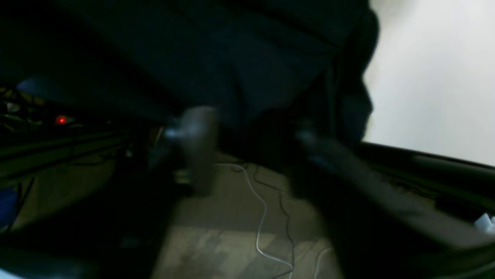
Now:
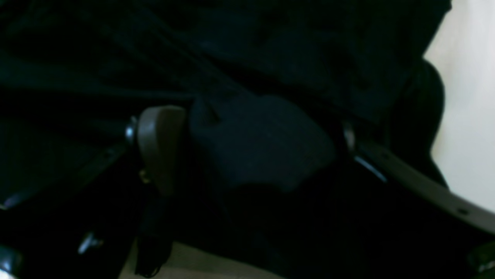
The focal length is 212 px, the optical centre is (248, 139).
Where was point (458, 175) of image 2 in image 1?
[390, 76]
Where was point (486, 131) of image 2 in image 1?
[411, 47]
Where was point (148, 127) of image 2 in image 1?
moved
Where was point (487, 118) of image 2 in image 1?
[413, 37]
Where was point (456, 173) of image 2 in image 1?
[389, 74]
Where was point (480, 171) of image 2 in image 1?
[405, 75]
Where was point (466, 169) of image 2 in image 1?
[396, 73]
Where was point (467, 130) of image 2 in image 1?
[399, 44]
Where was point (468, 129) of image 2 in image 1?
[400, 43]
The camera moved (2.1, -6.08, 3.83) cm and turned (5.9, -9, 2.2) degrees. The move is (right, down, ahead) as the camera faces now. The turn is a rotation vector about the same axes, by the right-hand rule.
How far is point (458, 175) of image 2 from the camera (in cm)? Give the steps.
In image 1: (390, 76)
Lens distortion: small
With the camera's turn undone = (390, 76) rotated by (-5.9, 9, -2.2) degrees = (437, 86)
Parallax in y = 86 - 175 = -89 px
Pixels from centre = 86 - 139 = -53 px
Depth = (focal length * move down - pixels from centre * move ahead) / parallax = (212 * (-6.08) - (-53) * 3.83) / (-89) = (-1288.96 - (-202.99)) / (-89) = -1085.97 / (-89) = 12.2 cm
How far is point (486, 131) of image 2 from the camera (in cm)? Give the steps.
In image 1: (411, 47)
Lens distortion: too large to triangulate
Depth: about 12.1 cm
